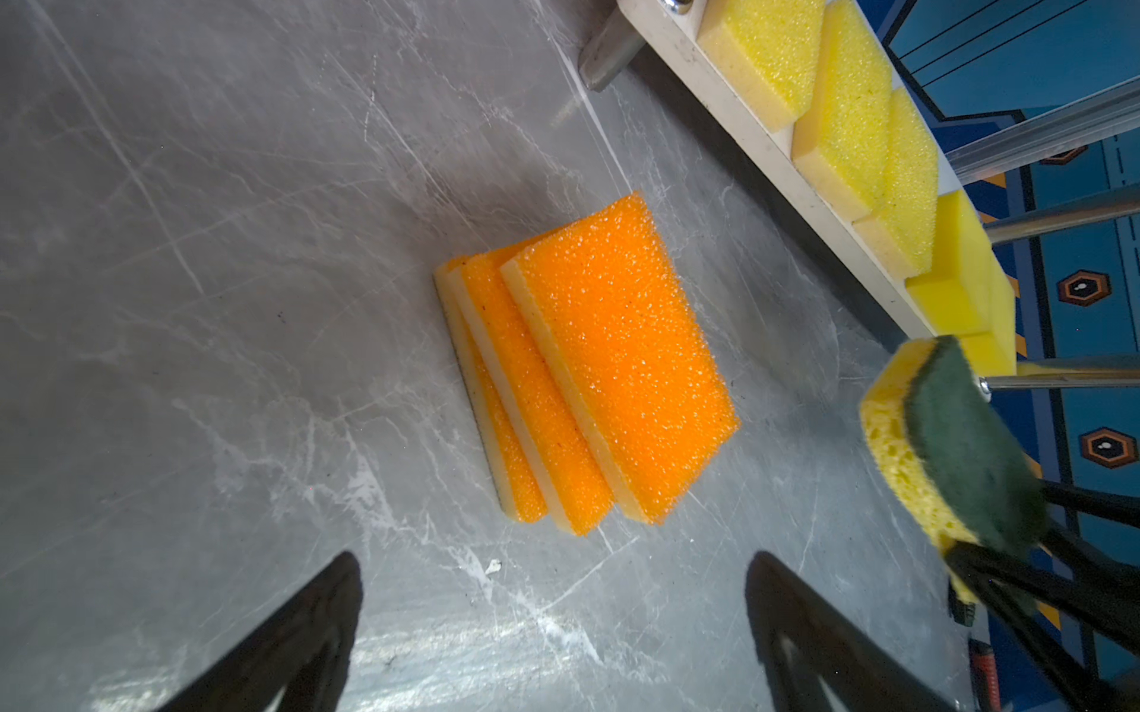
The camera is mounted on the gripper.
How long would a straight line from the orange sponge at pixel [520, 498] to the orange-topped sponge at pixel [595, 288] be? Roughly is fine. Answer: 9 cm
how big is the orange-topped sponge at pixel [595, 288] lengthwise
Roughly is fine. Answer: 11 cm
